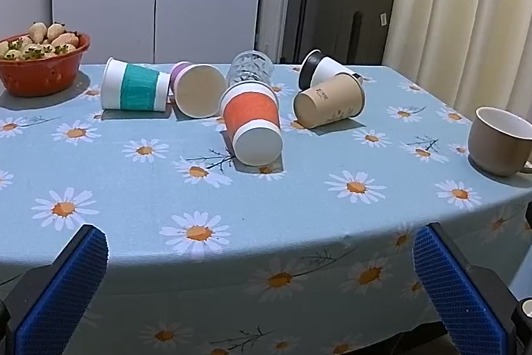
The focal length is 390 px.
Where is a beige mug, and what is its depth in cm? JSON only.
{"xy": [505, 140], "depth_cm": 42.4}
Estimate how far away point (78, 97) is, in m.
0.555
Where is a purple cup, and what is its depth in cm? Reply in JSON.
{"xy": [196, 90], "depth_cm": 51.8}
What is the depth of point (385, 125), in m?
0.574
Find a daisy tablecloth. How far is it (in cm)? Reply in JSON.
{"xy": [137, 204], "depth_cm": 34.9}
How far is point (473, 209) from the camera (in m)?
0.391
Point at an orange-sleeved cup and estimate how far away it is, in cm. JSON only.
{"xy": [252, 124], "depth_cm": 41.4}
